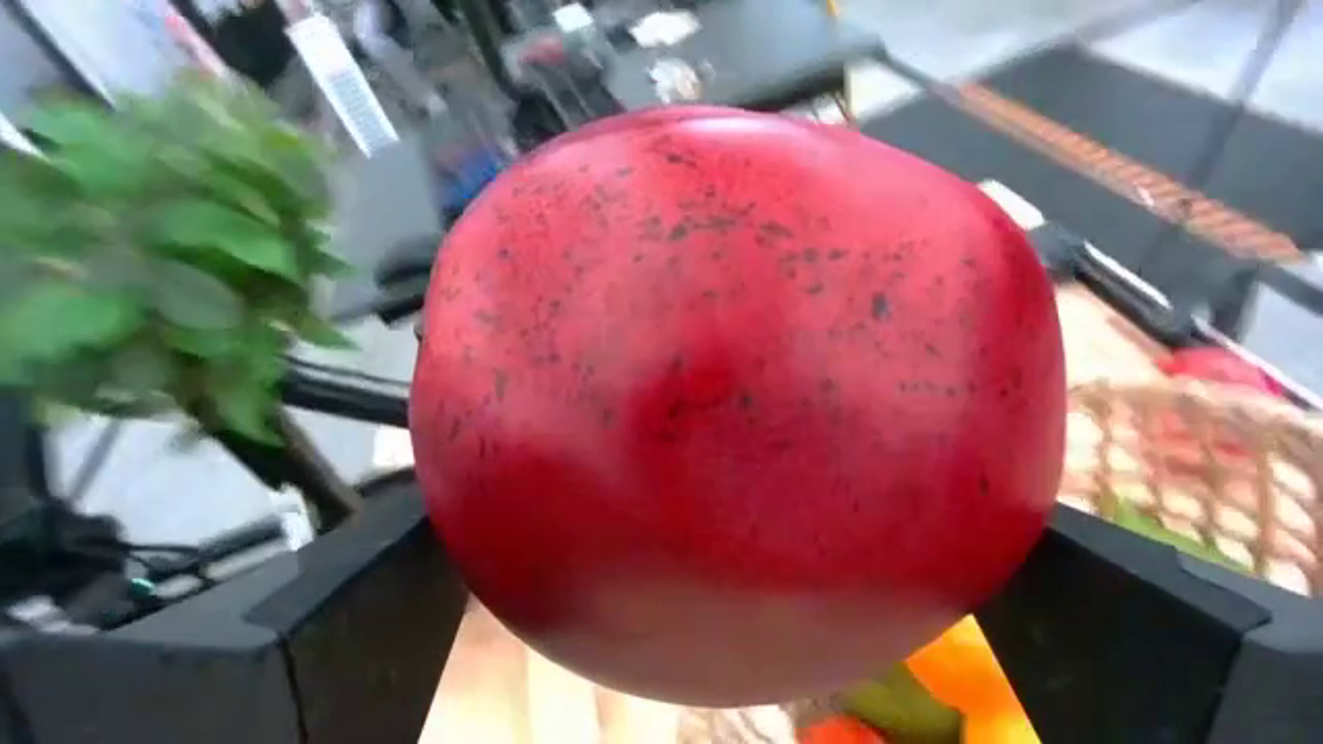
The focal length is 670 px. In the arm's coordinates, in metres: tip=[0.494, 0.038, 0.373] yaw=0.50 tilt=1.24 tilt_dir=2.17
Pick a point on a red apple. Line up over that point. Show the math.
Red apple: at (747, 393)
Where the gripper would land: (721, 489)
Gap right in the picture ≈ 0.011 m
Gap up in the picture ≈ -0.024 m (measured in the arm's xy plane; from this camera angle, the point appears above the landing spot)
Picture right, in the arm's axes = (cos(yaw), sin(yaw)) = (cos(0.50), sin(0.50)) = (0.878, 0.479)
Picture up, in the arm's axes = (-sin(yaw), cos(yaw)) = (-0.479, 0.878)
Move = gap right × picture right + gap up × picture up = 0.011 × (0.878, 0.479) + (-0.024) × (-0.479, 0.878) = (0.021, -0.016) m
New position = tip + move = (0.494, 0.038) + (0.021, -0.016) = (0.515, 0.022) m
Distance to move = √(0.021² + (-0.016)²) = 0.026 m
Lined up to begin with (within 0.02 m)? 0.026 ≥ 0.02, so no
